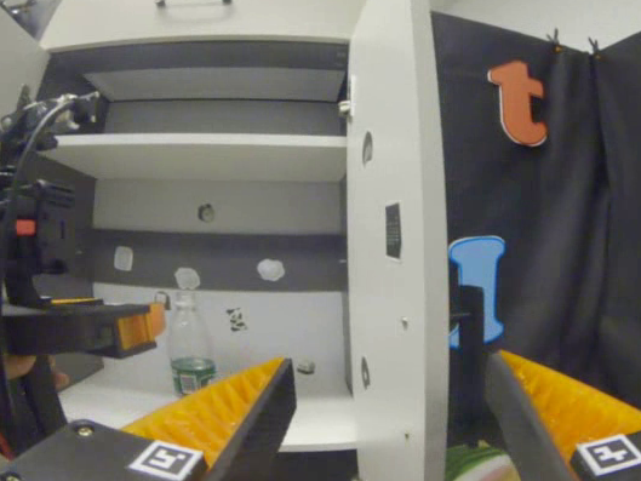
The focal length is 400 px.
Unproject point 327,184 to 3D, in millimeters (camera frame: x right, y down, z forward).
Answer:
(12, -112, 684)

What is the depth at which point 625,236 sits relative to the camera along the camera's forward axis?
0.777 m

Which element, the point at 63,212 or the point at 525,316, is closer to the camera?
the point at 63,212

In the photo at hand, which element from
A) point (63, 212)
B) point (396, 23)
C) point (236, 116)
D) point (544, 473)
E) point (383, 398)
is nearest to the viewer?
point (544, 473)

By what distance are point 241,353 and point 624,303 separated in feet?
2.973

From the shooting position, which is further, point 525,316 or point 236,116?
point 525,316

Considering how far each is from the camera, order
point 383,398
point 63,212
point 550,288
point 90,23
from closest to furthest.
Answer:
point 383,398 < point 90,23 < point 63,212 < point 550,288

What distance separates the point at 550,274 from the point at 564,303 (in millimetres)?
97

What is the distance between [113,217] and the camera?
634 millimetres

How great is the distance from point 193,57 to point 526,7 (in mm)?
1721

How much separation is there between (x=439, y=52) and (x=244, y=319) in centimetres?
81.1

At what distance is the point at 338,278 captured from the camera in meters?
0.690

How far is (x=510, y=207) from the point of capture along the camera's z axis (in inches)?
32.01

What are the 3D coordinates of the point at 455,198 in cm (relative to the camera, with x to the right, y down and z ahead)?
(28.7, -10.1, 79.1)

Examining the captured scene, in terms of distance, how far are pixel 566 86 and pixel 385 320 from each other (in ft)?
3.374

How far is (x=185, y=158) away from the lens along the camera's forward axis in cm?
47.5

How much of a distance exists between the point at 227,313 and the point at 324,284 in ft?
0.598

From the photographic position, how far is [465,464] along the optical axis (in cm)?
61.1

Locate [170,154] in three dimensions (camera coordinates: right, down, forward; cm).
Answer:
(-19.4, -11.7, 45.8)

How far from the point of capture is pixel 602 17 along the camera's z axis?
0.898m

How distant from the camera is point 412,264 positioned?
214 mm

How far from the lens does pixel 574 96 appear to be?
2.831 feet
